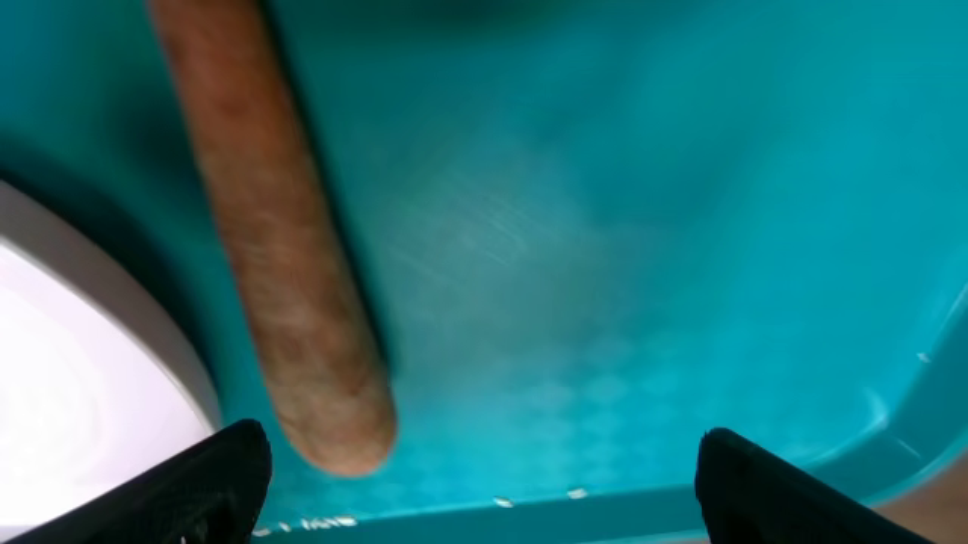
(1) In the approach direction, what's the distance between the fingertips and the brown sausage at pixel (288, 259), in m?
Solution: Something like 0.017 m.
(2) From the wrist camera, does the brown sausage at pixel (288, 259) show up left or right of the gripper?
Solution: Confirmed: left.
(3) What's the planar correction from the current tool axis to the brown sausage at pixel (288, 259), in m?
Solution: The gripper should go 0.038 m left and 0.033 m up.
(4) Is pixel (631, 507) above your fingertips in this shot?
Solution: No.
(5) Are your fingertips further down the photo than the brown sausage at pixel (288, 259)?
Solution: Yes.
